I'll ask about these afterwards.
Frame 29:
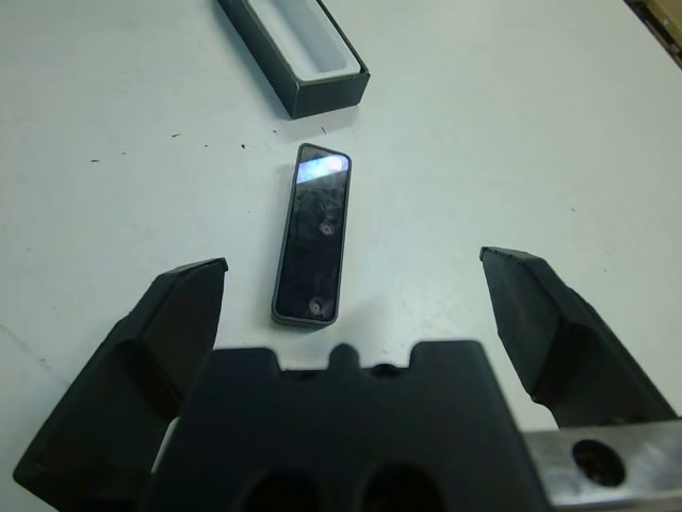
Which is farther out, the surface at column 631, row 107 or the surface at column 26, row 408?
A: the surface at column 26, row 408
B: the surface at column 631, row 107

B: the surface at column 631, row 107

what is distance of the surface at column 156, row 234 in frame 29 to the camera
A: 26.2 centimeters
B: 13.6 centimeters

B: 13.6 centimeters

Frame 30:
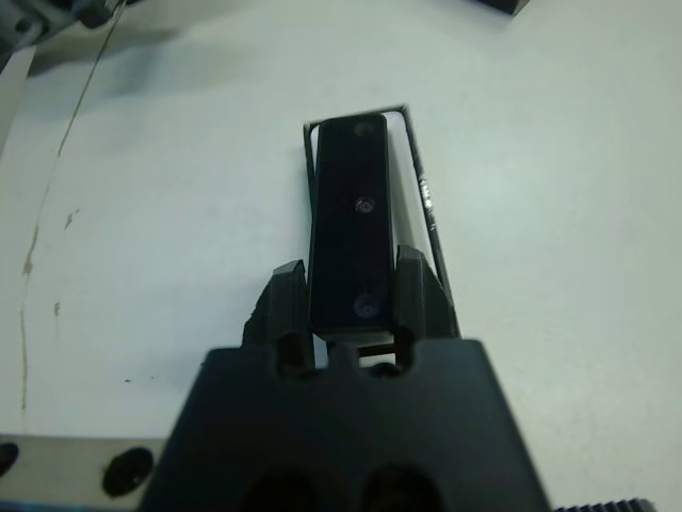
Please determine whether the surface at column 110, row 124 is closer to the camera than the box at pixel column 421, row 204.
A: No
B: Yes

A: No

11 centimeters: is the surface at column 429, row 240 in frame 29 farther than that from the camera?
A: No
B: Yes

B: Yes

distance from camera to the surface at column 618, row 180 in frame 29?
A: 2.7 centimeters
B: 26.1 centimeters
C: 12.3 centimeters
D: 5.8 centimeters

B: 26.1 centimeters

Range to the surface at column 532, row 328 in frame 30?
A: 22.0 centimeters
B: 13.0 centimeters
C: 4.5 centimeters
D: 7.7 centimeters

B: 13.0 centimeters

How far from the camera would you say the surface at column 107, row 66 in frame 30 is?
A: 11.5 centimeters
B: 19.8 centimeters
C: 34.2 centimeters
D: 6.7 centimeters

B: 19.8 centimeters

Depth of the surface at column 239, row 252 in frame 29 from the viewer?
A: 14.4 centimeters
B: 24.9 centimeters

A: 14.4 centimeters

